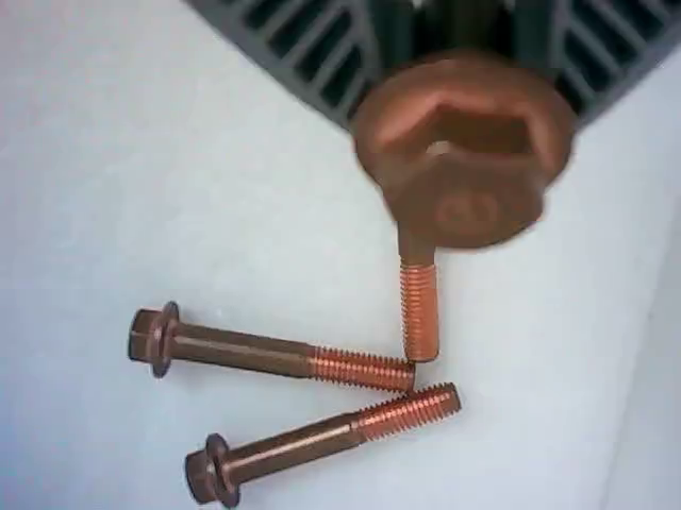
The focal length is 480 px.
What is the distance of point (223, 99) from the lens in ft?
0.901

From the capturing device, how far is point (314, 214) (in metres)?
0.273

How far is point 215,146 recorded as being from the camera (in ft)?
0.897

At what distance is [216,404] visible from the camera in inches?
10.06

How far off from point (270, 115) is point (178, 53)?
2.43 inches

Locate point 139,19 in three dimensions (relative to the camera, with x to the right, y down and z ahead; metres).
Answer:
(-0.107, -0.130, 0.275)

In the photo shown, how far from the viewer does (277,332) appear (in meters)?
0.264

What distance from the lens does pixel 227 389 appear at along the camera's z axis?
25.6 cm

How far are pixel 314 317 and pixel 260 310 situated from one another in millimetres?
30

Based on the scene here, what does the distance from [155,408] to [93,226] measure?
0.102 m

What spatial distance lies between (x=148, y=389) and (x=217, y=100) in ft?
0.531

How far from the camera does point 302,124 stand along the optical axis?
277 millimetres

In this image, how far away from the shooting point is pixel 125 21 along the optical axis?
0.274 meters

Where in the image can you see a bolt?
(463, 159)

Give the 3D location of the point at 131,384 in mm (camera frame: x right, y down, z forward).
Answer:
(-103, 71, 254)
